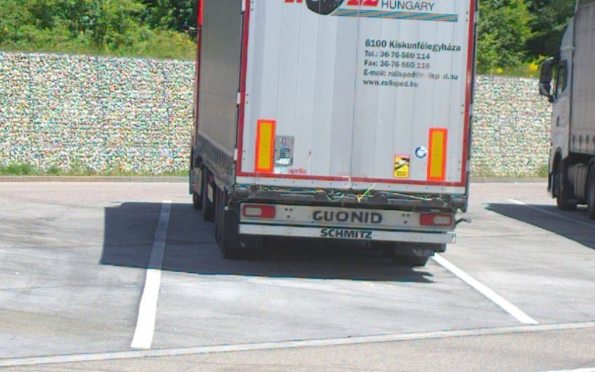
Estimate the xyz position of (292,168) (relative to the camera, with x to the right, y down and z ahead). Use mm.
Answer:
(-63, -181, 26765)

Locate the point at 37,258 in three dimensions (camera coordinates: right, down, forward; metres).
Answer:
(-2.93, 0.81, 27.85)

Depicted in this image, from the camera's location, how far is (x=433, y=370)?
17306 millimetres

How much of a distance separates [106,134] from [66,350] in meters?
35.5

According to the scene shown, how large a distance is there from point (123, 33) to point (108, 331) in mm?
38487

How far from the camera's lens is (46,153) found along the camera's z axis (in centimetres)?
5255

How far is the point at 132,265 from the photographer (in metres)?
27.4

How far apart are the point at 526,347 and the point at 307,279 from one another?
702cm

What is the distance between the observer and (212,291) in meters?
24.4

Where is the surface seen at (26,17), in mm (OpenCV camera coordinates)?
(-6101, -3781, 55635)

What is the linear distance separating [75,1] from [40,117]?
14.6 feet

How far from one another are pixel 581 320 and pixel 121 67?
106 ft

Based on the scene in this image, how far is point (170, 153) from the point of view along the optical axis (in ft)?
181

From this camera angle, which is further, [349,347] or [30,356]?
[349,347]

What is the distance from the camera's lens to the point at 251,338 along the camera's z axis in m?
20.0

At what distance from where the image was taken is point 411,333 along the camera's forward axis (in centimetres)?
2119

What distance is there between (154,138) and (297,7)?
2862 centimetres

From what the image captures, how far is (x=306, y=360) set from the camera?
18.1 meters

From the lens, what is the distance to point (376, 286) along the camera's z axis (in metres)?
26.2
